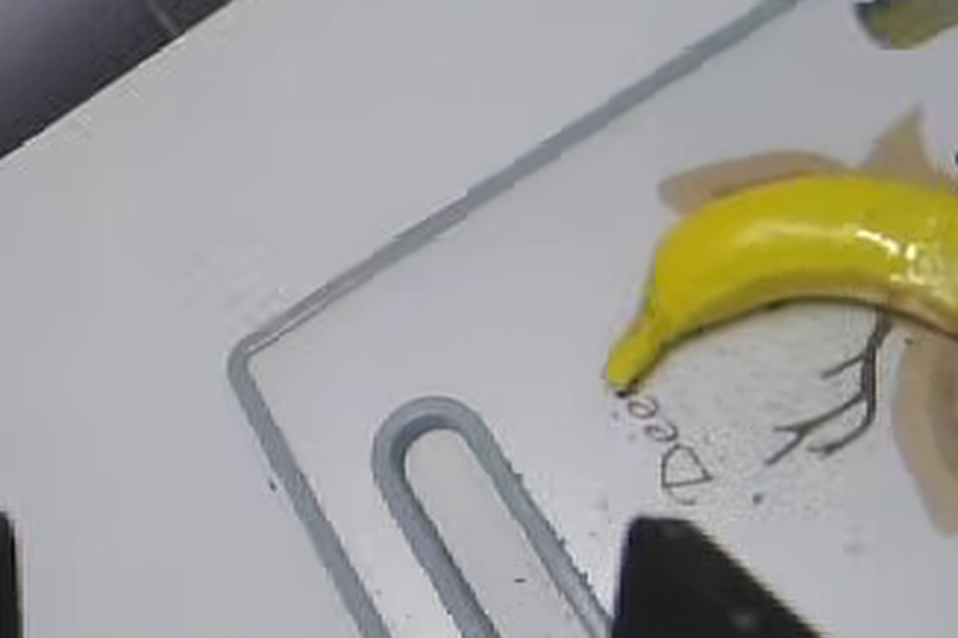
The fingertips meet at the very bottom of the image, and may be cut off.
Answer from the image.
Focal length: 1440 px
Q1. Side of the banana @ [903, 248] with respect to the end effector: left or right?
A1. right

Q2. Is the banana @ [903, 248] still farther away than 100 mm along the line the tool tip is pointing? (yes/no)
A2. yes

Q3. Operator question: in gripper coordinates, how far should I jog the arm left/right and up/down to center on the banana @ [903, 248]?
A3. 175 mm right and 80 mm down

